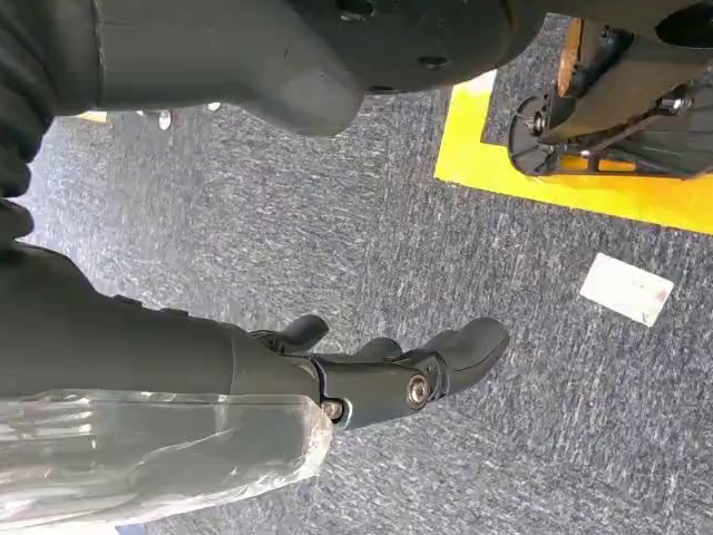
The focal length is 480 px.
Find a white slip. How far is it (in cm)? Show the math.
Pixel: (626, 288)
Opposite edges: (616, 311), (636, 268)
Size in the image = sqrt((636 - 616)^2 + (311 - 268)^2) = 47 px
Actual size: about 5.3 cm
Distance = focal length * actual size / size in the image = 480 * 5.3 / 47 = 54.1 cm
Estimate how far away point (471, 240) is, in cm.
64.7
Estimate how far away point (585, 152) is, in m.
0.506
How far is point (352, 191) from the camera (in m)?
0.772
